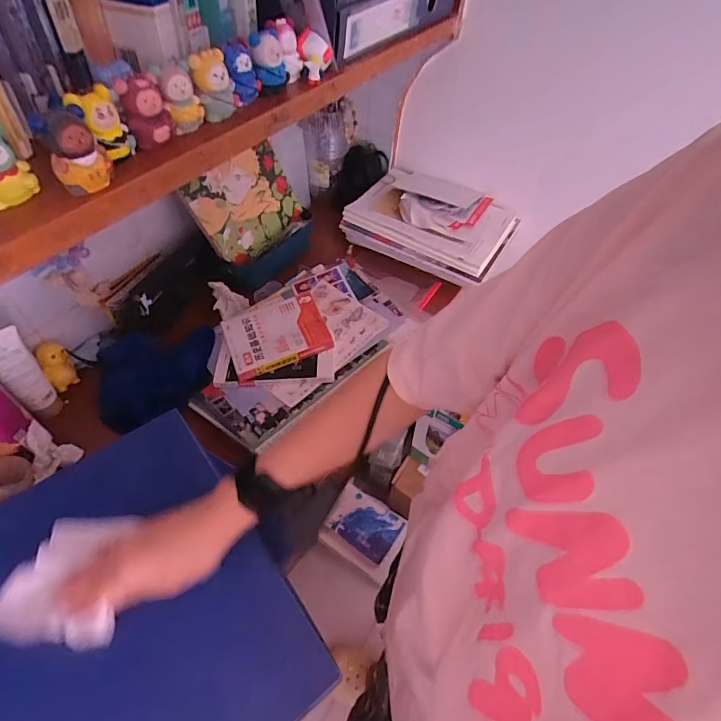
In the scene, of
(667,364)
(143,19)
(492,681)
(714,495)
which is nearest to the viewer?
(714,495)

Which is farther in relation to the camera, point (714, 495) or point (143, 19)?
point (143, 19)

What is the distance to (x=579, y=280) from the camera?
0.228 metres

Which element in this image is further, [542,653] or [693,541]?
[542,653]

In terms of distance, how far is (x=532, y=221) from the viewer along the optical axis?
0.852 metres

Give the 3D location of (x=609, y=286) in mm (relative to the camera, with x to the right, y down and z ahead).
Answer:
(120, -36, 210)

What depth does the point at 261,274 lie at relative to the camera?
0.780 meters

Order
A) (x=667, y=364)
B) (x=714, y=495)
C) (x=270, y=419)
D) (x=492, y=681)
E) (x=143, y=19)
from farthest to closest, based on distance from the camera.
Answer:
(x=270, y=419) → (x=143, y=19) → (x=492, y=681) → (x=667, y=364) → (x=714, y=495)

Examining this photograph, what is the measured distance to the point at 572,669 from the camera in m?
0.186

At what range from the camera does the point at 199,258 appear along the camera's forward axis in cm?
70.8

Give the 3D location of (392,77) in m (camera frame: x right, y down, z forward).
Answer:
(0.052, -0.457, 0.701)

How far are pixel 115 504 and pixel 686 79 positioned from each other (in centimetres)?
93.0

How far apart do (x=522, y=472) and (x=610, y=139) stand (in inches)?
26.94

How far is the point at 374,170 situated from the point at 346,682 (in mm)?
1237

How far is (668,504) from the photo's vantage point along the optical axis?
0.541ft

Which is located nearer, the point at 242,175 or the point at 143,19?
the point at 143,19

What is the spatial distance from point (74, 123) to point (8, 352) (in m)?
0.344

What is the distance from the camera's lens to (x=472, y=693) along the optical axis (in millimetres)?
246

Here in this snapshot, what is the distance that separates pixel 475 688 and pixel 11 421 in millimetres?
558

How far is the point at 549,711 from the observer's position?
191 mm

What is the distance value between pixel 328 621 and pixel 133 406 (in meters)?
0.866

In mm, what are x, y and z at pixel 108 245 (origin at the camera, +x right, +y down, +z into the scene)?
(-360, -163, 614)

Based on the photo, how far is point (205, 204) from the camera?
0.694 meters
